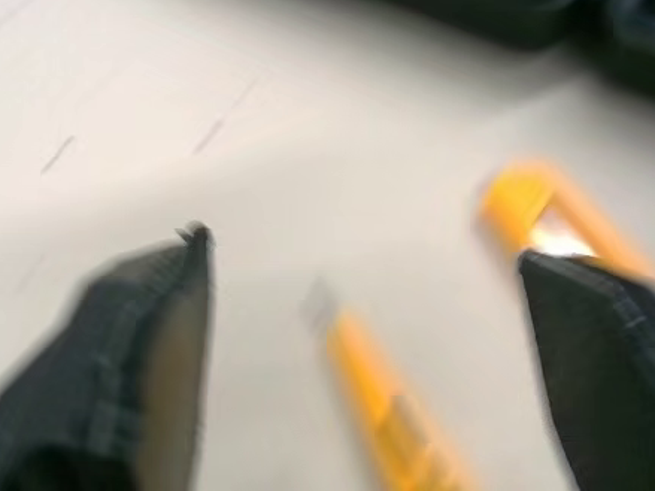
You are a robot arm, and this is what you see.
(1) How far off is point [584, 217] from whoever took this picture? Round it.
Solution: approximately 18 cm
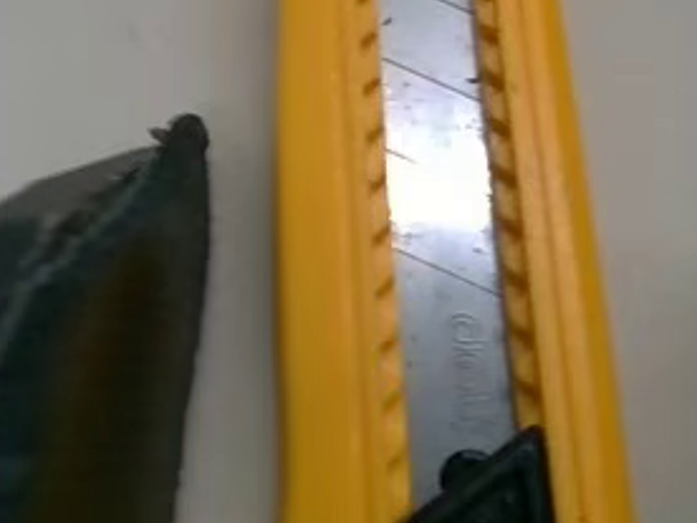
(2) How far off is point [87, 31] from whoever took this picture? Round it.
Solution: approximately 11 cm
